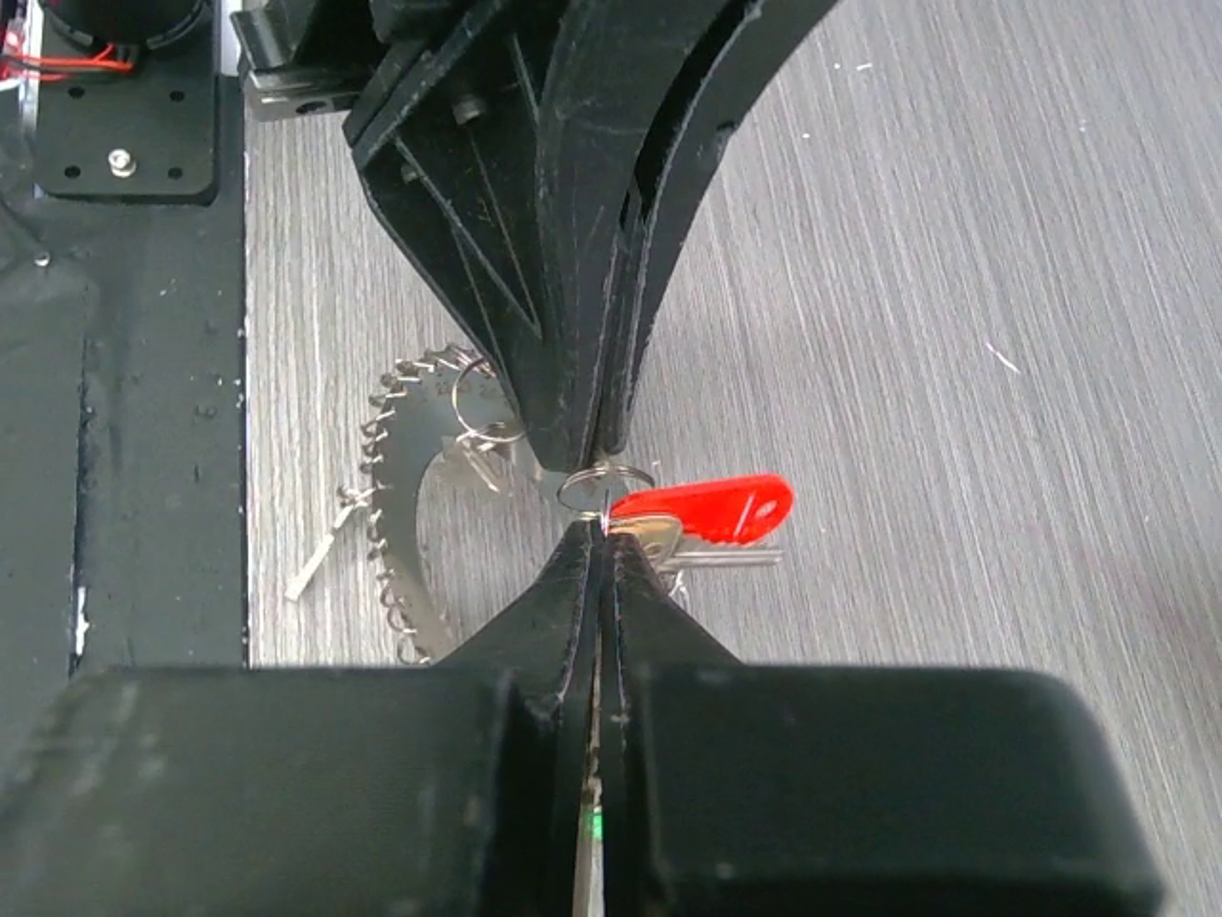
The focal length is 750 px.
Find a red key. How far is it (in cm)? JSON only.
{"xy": [736, 511], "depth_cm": 16.0}
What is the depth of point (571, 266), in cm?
12.9
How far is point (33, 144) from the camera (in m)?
0.319
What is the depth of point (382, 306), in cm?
33.4
